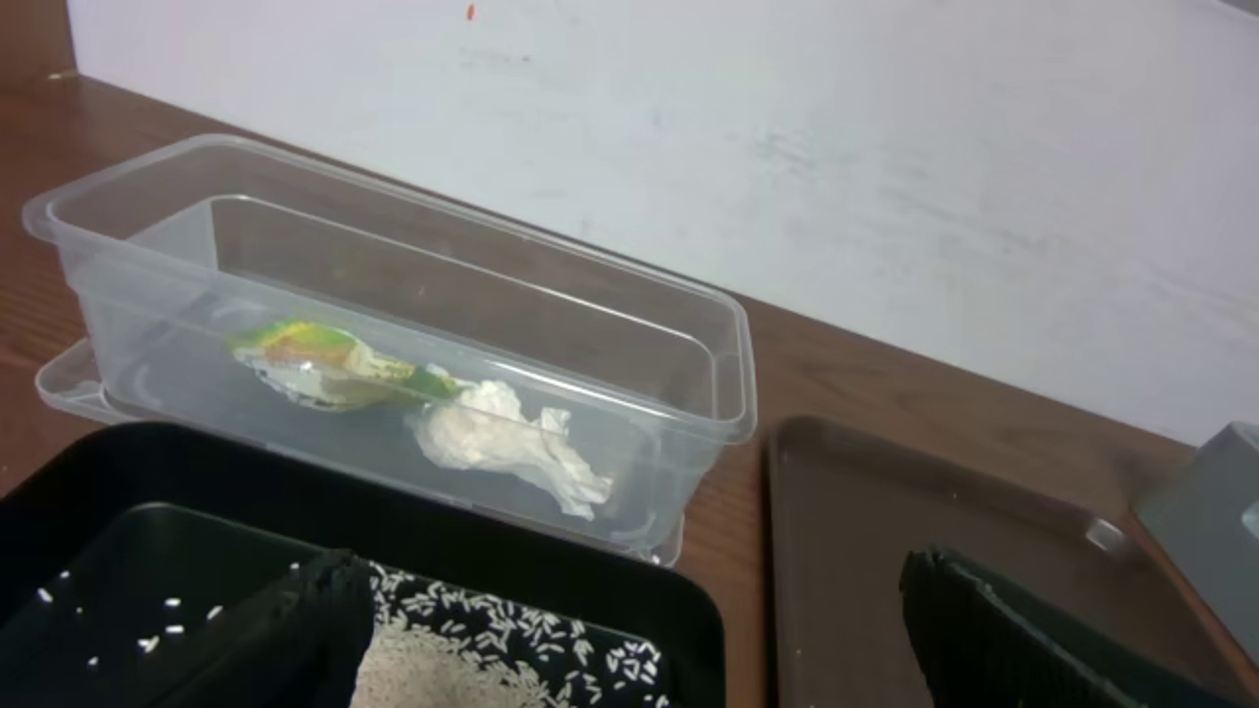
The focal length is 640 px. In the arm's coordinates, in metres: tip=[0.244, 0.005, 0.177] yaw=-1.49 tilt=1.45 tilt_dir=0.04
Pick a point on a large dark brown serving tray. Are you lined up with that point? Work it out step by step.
Large dark brown serving tray: pixel (872, 502)
Going straight down, the gripper lands: below the image
Gap right in the image ≈ 0.226 m
Gap up in the image ≈ 0.239 m
Image right, in the arm's axes = (cos(yaw), sin(yaw)) = (cos(-1.49), sin(-1.49)) = (0.081, -0.997)
Image up, in the arm's axes = (-sin(yaw), cos(yaw)) = (0.997, 0.081)
Move = gap right × image right + gap up × image up = 0.226 × (0.081, -0.997) + 0.239 × (0.997, 0.081) = (0.257, -0.206) m
Target = tip + move = (0.244, 0.005) + (0.257, -0.206) = (0.501, -0.201) m
Distance to move = √(0.257² + (-0.206)²) = 0.329 m
Lined up (within 0.02 m)? 0.329 ≥ 0.02, so no
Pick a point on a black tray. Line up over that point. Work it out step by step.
Black tray: pixel (217, 512)
Going straight down, the gripper lands: below the image
Gap right in the image ≈ -0.130 m
Gap up in the image ≈ 0.132 m
Image right, in the arm's axes = (cos(yaw), sin(yaw)) = (cos(-1.49), sin(-1.49)) = (0.081, -0.997)
Image up, in the arm's axes = (-sin(yaw), cos(yaw)) = (0.997, 0.081)
Move = gap right × image right + gap up × image up = -0.130 × (0.081, -0.997) + 0.132 × (0.997, 0.081) = (0.121, 0.140) m
Target = tip + move = (0.244, 0.005) + (0.121, 0.140) = (0.365, 0.145) m
Distance to move = √(0.121² + 0.140²) = 0.185 m
Lined up to begin with (within 0.02 m)? 0.185 ≥ 0.02, so no
